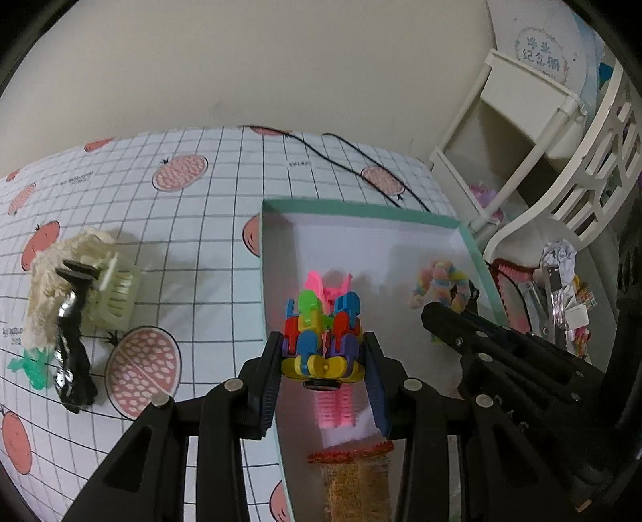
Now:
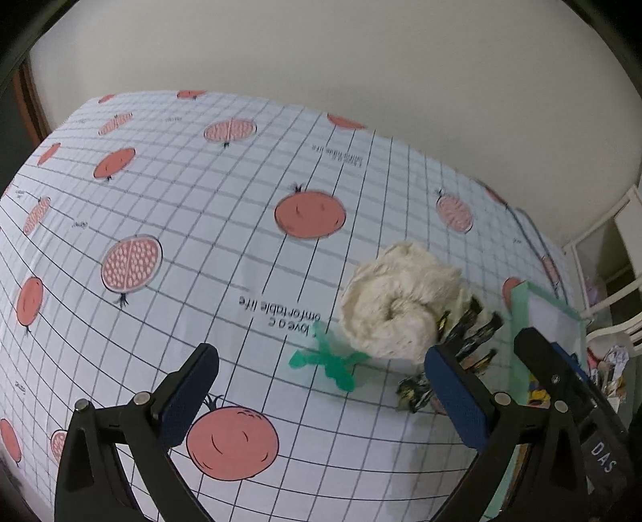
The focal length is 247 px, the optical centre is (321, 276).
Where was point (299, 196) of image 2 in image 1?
[38, 233]
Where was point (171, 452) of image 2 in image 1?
out of view
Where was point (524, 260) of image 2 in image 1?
[311, 181]
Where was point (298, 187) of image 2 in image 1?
[38, 226]
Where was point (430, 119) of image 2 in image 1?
[178, 94]
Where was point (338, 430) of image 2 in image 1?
[48, 429]
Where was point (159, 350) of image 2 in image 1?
out of view
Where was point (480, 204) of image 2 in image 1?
[231, 148]
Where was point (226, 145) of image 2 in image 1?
[15, 213]
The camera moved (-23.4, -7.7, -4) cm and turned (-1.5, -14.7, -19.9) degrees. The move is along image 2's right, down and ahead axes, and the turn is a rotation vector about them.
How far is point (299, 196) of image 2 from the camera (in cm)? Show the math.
In image 1: (38, 233)
Lens distortion: too large to triangulate
Depth by eye: about 24.8 cm
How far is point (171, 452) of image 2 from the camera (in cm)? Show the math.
In image 1: out of view, so can't triangulate
Depth by eye: about 12.7 cm
